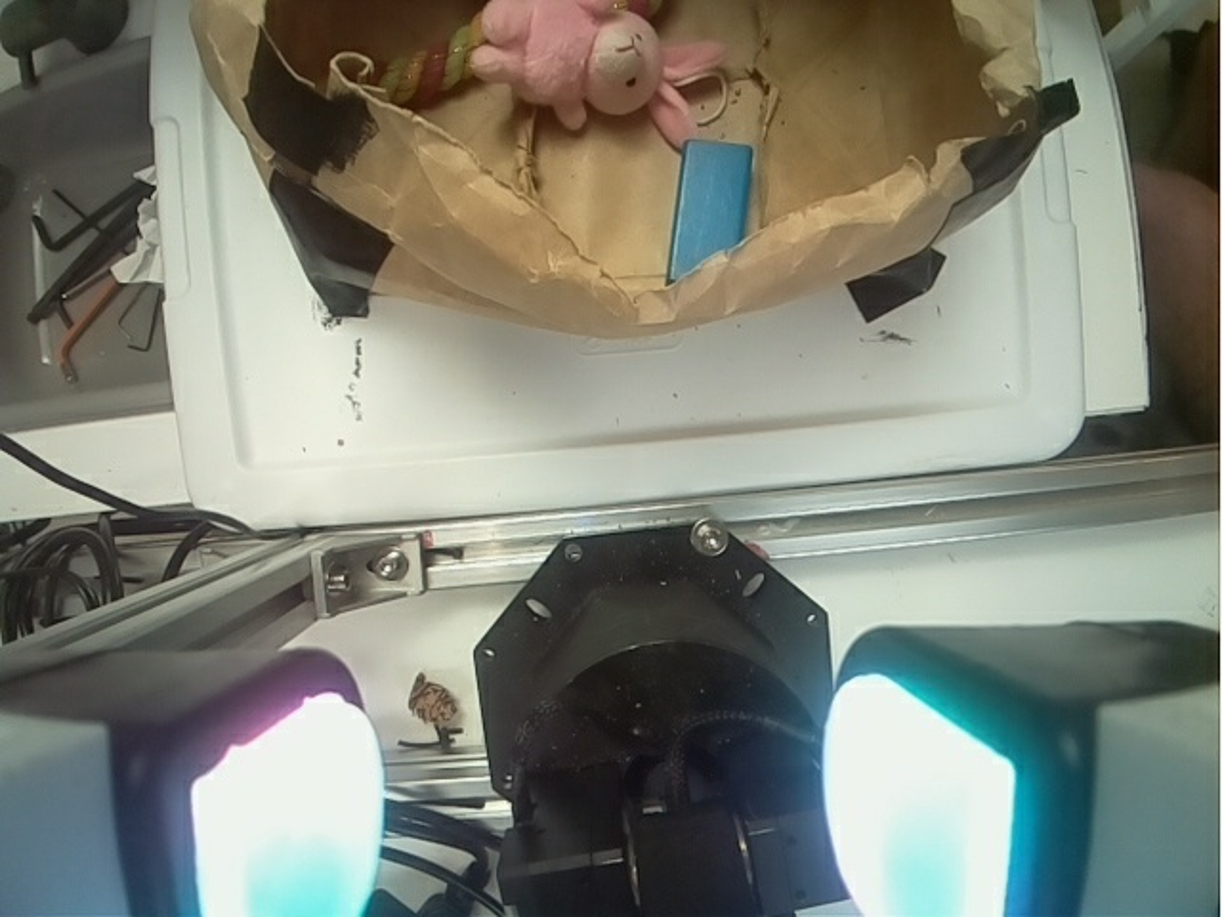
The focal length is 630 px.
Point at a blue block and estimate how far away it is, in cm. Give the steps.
Location: (715, 172)
Edges: (677, 209), (747, 218)
Span in the image = sqrt((747 - 677)**2 + (218 - 209)**2) = 71 px
Physical span ~ 3.0 cm
Depth = focal length * physical span / span in the image = 630 * 3.0 / 71 = 26.6 cm
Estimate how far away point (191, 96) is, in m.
0.285
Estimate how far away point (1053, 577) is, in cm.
27.4
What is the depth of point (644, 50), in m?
0.244
